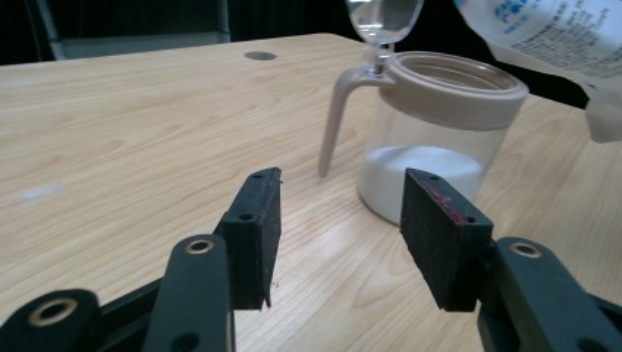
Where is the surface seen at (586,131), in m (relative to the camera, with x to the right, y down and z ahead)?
(0.323, -0.053, 0.372)

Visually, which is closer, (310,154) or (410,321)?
(410,321)

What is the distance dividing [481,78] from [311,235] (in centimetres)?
14.3

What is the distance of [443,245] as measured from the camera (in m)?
0.077

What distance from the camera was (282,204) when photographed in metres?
0.214

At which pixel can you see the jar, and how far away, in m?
(433, 147), 0.173 m

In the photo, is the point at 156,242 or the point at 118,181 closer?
the point at 156,242

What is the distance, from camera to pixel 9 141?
24.1 centimetres

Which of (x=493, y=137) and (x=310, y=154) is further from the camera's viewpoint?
(x=310, y=154)

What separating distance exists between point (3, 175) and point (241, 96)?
0.214m

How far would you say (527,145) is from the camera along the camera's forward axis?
1.067ft

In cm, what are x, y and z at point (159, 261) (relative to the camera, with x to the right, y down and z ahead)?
(-8.0, 4.5, 16.7)

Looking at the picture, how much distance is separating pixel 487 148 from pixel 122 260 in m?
0.205

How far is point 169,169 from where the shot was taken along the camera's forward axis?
0.765 feet

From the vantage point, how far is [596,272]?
0.191 m

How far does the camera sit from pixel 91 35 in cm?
132.7

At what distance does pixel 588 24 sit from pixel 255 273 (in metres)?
0.193

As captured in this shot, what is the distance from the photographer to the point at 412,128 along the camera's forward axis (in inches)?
6.77
